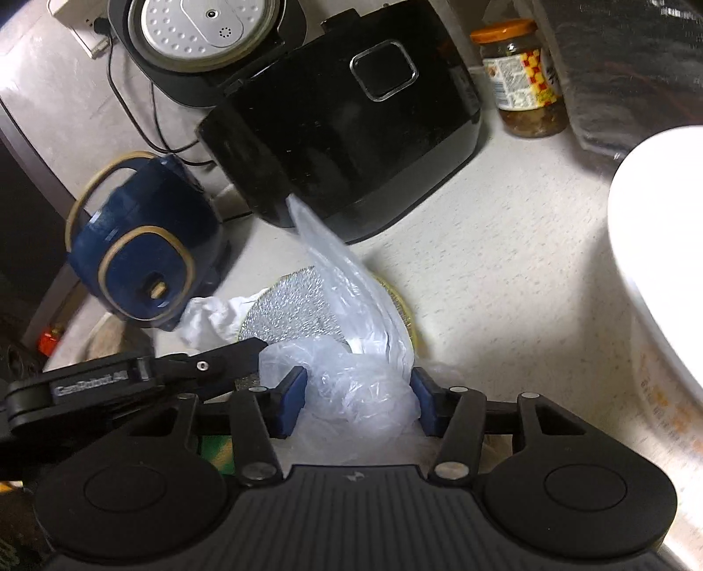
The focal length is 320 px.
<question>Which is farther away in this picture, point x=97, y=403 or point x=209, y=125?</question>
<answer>point x=209, y=125</answer>
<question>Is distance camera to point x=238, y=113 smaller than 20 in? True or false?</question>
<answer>true</answer>
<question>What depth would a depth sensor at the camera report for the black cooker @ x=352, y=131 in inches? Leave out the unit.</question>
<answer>8.7</answer>
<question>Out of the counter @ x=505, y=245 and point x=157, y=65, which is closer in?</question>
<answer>counter @ x=505, y=245</answer>
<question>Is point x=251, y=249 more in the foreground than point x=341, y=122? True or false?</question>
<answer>false</answer>
